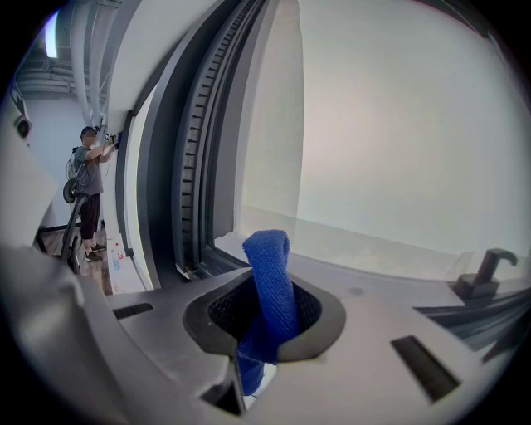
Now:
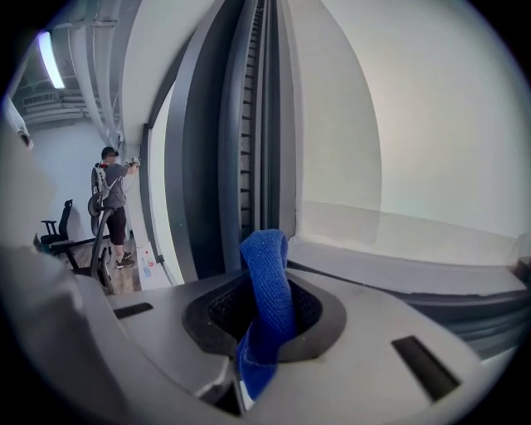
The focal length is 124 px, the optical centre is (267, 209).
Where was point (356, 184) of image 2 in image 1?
[279, 194]
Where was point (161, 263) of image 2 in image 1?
[130, 257]
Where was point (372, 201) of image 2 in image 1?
[290, 207]
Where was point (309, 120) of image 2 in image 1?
[252, 139]
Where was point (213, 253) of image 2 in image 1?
[166, 237]
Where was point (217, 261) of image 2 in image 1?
[169, 244]
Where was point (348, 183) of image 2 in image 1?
[273, 193]
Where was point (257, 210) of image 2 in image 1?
[196, 208]
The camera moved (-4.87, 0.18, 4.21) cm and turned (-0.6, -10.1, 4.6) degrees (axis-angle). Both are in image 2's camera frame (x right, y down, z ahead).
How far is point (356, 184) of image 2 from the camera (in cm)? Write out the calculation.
Same point in image 1: (279, 194)
Lens distortion: too large to triangulate
Depth: about 10.9 cm
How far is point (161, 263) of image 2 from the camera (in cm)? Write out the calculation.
Same point in image 1: (130, 257)
Lens distortion: too large to triangulate
Depth: about 123.6 cm
